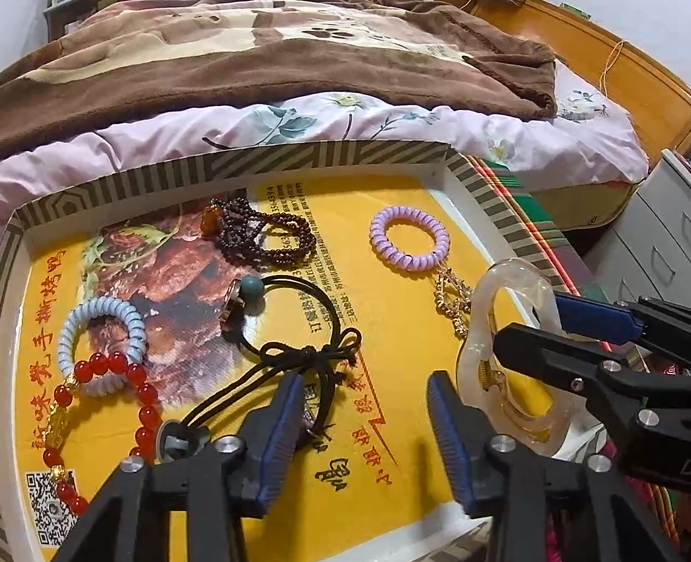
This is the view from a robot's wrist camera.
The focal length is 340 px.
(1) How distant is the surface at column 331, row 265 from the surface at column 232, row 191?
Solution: 3.4 inches
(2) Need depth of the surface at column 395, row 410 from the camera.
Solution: 5.7 inches
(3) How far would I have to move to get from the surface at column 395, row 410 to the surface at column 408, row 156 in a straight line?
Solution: 7.1 inches
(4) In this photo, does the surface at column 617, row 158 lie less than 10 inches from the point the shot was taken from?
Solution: No
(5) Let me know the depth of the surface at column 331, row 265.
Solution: 7.4 inches
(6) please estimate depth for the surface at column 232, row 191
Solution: 8.2 inches
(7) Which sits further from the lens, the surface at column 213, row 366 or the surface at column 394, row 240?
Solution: The surface at column 394, row 240
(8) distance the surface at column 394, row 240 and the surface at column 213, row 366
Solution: 5.1 inches
